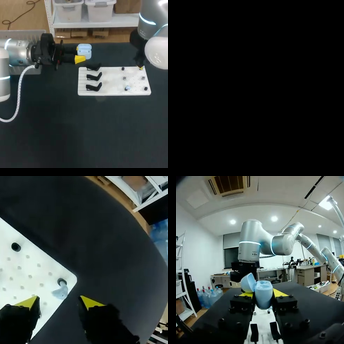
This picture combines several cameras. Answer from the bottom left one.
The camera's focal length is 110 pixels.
**Between point <39, 213> and the pale earbud near <60, 290>, what's closest to the camera?**
pale earbud near <60, 290>

**Between point <12, 297> and point <26, 198>, what's closest to the camera?**
point <12, 297>

**Between point <127, 254> and point <52, 314>, what's closest to the camera?**
point <52, 314>

**Between point <69, 318> and point <148, 226>, what's closest to the camera?**
point <69, 318>

